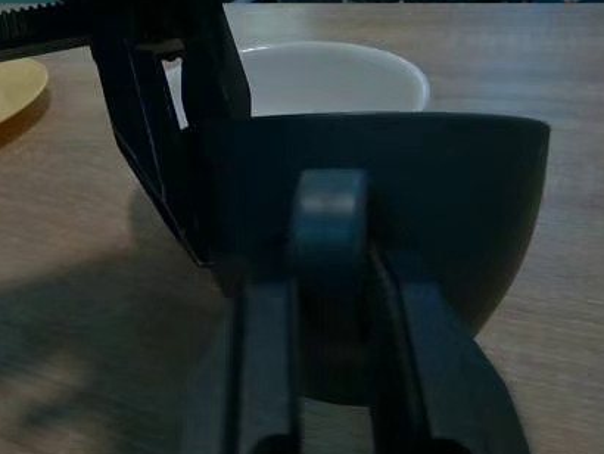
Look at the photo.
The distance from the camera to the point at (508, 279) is 14.5 cm.
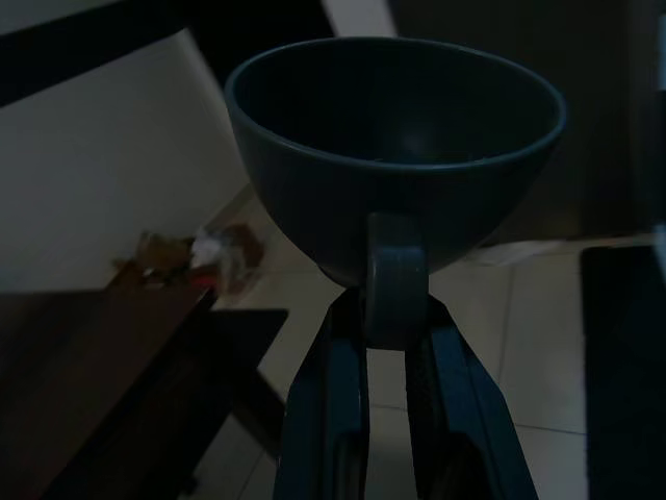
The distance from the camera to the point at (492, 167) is 8.6 cm.
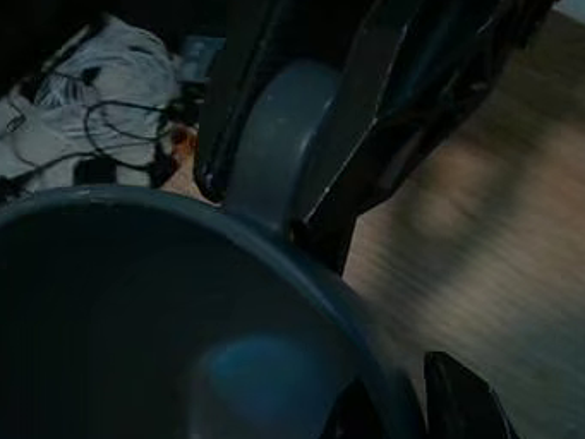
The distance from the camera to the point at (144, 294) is 12.3 cm.
